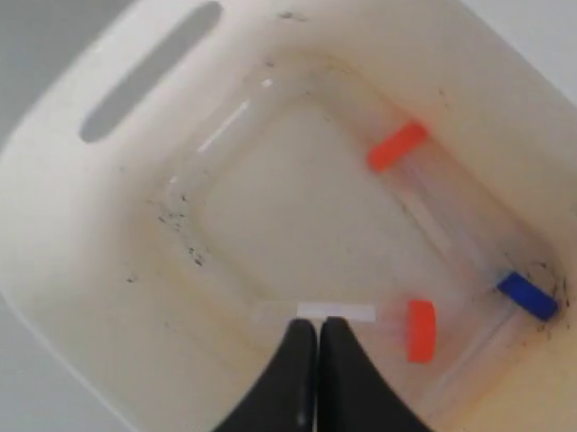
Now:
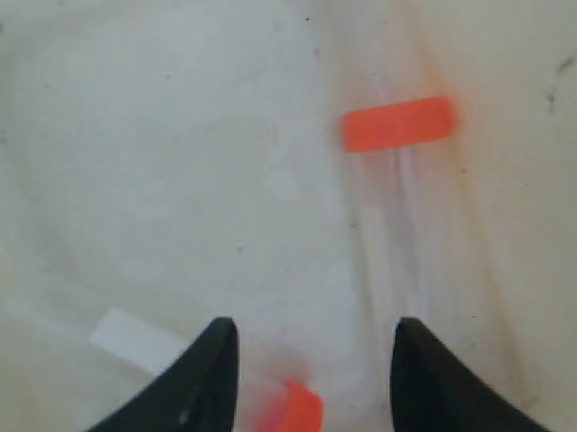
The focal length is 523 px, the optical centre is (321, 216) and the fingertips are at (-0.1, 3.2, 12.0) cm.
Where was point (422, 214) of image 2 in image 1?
[438, 185]
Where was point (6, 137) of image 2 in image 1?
[212, 245]
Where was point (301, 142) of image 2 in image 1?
[352, 179]
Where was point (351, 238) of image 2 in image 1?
[407, 217]
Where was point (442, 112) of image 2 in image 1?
[415, 128]
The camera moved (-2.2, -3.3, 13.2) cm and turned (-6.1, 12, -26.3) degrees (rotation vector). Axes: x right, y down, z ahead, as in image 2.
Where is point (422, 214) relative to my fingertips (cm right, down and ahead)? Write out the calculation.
Same point in image 1: (438, 185)
Lens distortion: small
With the camera's turn undone = (438, 185) rotated by (6.1, -12, 26.3) degrees = (345, 162)
Parallax in x = 345 - 422 = -77 px
Pixels from centre = 345 - 321 = 24 px
Depth = (focal length * move right - pixels from centre * move ahead) / parallax = (523 * (-2.2) - 24 * 13.2) / (-77) = (-1150.6 - 316.8) / (-77) = -1467.4 / (-77) = 19.1 cm
Right of the camera = (x - centre x) * depth / focal length = (422 - 321) * 19.1 / 523 = 3.7 cm
Down from the camera = (y - centre y) * depth / focal length = (214 - 216) * 19.1 / 523 = -0.1 cm
Offset = (right, down, depth) - fingertips = (3.7, -0.1, 19.1) - (-0.1, 3.2, 12.0) = (3.8, -3.3, 7.1) cm
Is that point where the fingertips would close? no
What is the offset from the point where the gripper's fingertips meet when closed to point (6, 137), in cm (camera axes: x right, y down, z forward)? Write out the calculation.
Same point in image 1: (212, 245)
Lens distortion: small
With the camera's turn undone = (212, 245) rotated by (6.1, -12, 26.3) degrees = (105, 110)
Parallax in x = 105 - 6 = 99 px
Pixels from centre = 105 - 321 = -216 px
Depth = (focal length * move right - pixels from centre * move ahead) / parallax = (523 * (-2.2) - (-216) * 13.2) / 99 = (-1150.6 - (-2851.2)) / 99 = 1700.6 / 99 = 17.2 cm
Right of the camera ~ -10.2 cm
Down from the camera ~ -2.5 cm
Offset = (right, down, depth) - fingertips = (-10.2, -2.5, 17.2) - (-0.1, 3.2, 12.0) = (-10.1, -5.7, 5.2) cm
Is that point where the fingertips would close? no
